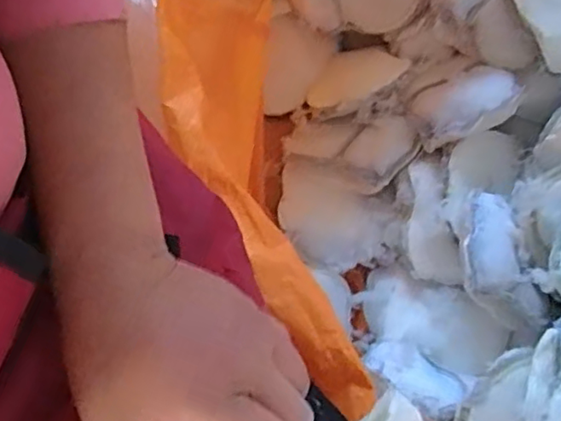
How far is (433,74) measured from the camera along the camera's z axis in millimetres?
765

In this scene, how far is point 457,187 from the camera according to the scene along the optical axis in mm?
725

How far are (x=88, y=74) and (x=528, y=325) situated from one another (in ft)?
2.013

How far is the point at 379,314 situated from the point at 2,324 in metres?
0.582

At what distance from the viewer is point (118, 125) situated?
29.2cm

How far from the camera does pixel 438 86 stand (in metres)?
0.751

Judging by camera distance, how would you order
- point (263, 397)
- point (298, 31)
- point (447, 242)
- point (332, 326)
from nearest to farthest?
point (263, 397)
point (332, 326)
point (447, 242)
point (298, 31)

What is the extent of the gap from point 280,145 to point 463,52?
25.8 centimetres

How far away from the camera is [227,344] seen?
0.276 m

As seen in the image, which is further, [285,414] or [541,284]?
[541,284]

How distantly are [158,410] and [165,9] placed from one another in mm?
435

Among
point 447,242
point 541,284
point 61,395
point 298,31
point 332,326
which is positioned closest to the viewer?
point 61,395

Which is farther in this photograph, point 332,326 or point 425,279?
point 425,279

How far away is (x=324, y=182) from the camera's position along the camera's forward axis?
799 millimetres

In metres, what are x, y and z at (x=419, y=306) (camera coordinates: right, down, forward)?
(0.171, 0.119, 0.759)

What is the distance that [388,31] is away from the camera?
786 mm

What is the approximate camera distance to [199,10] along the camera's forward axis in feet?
1.990

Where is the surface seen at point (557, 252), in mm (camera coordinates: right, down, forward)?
(293, 45, 661)

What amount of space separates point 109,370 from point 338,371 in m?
0.358

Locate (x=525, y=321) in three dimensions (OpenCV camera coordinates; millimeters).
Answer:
(284, 130, 721)

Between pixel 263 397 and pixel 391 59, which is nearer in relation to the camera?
pixel 263 397

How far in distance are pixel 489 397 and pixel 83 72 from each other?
1.663ft

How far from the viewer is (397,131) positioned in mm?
765
